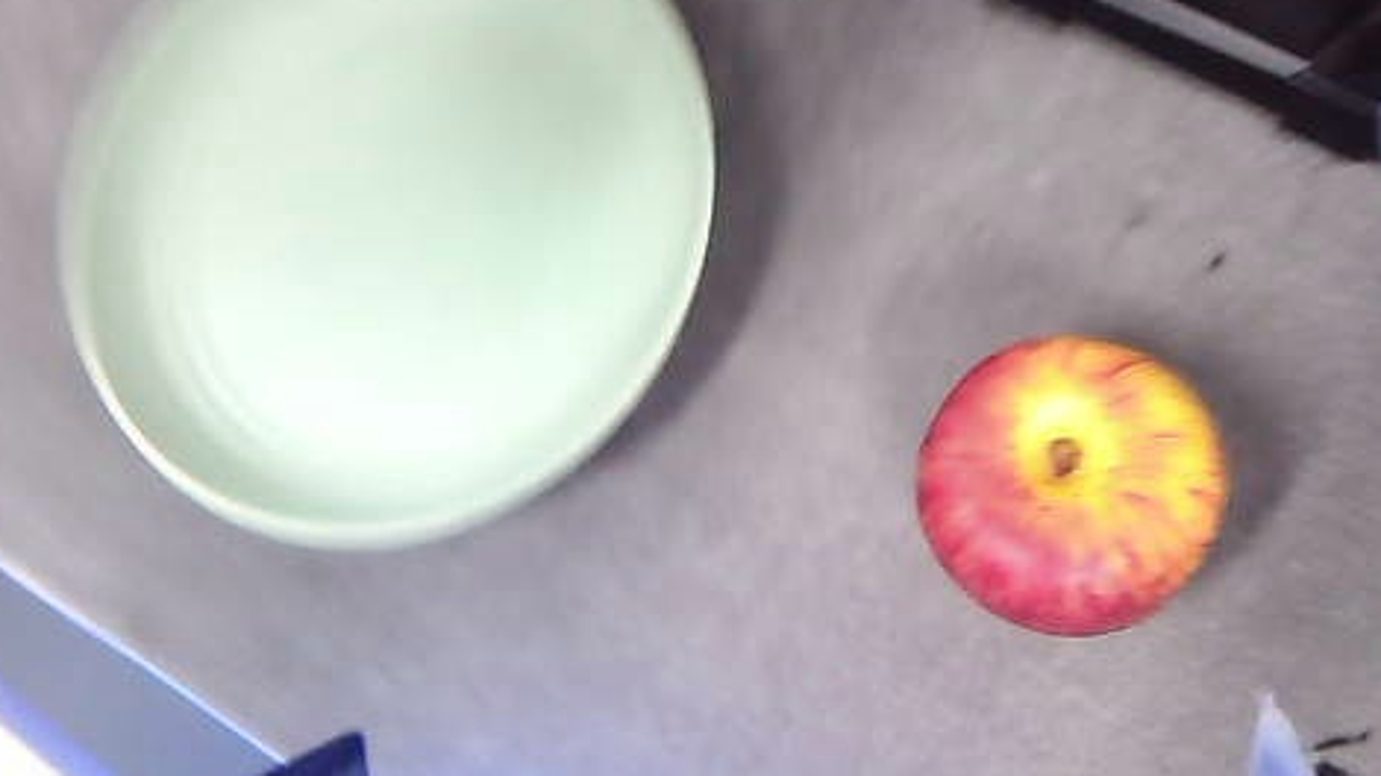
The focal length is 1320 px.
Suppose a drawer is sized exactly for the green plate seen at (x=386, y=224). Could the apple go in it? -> yes
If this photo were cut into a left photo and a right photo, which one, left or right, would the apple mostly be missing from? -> left
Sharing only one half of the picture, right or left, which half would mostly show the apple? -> right
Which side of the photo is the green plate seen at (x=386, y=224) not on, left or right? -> right
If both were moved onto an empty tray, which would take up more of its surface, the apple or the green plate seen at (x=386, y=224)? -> the green plate
